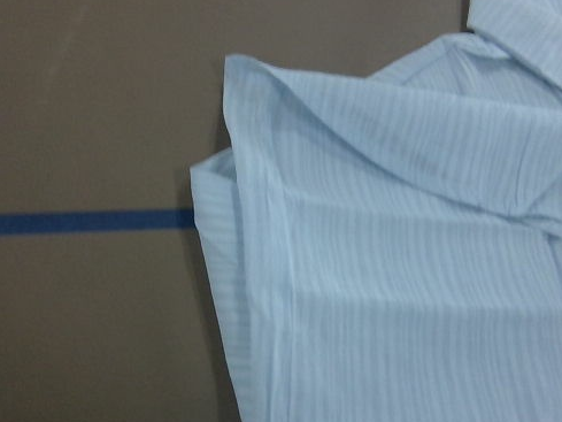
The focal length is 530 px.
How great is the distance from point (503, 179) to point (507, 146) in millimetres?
18

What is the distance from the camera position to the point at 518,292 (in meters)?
0.250

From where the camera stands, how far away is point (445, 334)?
23.5 cm

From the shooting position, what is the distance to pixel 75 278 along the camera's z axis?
220mm

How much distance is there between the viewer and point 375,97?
26.6 centimetres

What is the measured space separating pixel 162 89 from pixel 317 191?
0.092 m

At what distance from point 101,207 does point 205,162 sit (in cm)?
5.0

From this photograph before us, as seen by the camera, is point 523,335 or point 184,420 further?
point 523,335

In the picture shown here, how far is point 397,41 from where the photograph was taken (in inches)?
12.02

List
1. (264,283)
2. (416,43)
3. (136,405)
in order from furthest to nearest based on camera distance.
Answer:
(416,43) > (264,283) > (136,405)

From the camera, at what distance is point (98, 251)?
0.226 meters

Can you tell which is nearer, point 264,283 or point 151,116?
point 264,283

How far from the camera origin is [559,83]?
1.015 feet

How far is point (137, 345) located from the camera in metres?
0.214

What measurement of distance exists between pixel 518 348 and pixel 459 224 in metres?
0.062

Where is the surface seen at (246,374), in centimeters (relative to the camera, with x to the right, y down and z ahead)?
(-1.4, 6.6, 21.4)

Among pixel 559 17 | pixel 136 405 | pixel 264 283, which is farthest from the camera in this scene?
pixel 559 17

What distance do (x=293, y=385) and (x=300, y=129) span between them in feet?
0.395

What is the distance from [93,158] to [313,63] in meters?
0.124

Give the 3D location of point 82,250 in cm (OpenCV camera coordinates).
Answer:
(-8.4, 1.7, 22.5)

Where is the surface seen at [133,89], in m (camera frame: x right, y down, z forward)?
(-0.072, -0.059, 0.262)

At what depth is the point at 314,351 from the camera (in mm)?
221

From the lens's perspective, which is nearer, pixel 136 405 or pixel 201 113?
pixel 136 405
